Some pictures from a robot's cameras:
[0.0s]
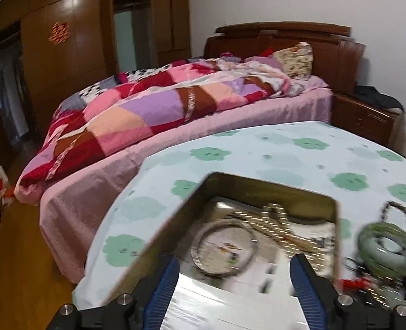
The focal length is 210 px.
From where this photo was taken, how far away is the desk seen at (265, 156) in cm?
Its depth is about 34.2 centimeters.
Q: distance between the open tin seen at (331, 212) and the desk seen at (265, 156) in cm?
Straight line: 16.6 centimeters.
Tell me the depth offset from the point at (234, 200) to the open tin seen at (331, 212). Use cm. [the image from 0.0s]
I'd say -6.3 centimeters.
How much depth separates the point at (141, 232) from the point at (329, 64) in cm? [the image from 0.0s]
I'd say 115.7 centimeters.
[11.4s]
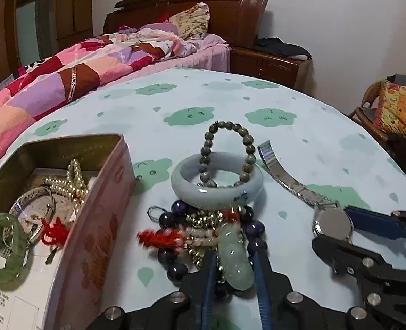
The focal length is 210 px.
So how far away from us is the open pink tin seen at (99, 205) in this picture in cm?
I'd say 12.3 centimeters.
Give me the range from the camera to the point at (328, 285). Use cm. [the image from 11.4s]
10.5 centimeters.
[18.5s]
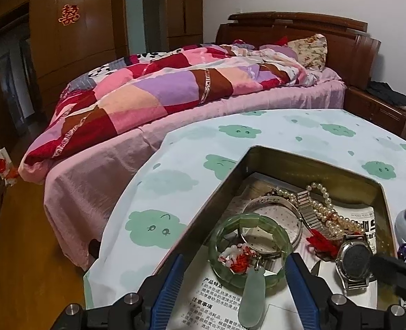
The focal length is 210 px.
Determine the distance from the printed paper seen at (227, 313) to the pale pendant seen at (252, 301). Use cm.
roughly 2.1 centimeters
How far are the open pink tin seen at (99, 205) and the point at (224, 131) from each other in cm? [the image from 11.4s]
About 16.5 centimeters.
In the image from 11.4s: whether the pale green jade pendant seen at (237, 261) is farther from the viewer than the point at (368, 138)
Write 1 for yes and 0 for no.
0
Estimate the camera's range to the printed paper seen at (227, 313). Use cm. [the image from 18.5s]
That's 11.7 centimeters.
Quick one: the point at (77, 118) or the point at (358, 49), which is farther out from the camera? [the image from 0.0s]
That's the point at (358, 49).
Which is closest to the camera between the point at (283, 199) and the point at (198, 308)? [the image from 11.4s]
The point at (198, 308) is nearer.
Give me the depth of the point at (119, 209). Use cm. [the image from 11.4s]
The camera is 15.1 centimeters from the point at (119, 209).
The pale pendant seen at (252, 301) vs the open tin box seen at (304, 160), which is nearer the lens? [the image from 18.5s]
The pale pendant sits closer.
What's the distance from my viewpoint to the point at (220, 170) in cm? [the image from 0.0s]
31.9 centimeters from the camera.
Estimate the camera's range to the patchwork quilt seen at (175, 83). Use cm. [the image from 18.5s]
Approximately 83.9 centimeters.
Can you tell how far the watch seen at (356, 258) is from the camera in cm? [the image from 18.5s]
I'd estimate 11.9 centimeters.
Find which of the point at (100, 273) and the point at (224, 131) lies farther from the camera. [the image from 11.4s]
The point at (224, 131) is the farther one.
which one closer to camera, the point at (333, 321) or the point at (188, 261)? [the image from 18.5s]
I'd say the point at (333, 321).
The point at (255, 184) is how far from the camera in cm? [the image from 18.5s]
Roughly 23.0 centimeters.
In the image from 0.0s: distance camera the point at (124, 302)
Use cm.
6.8 centimeters.
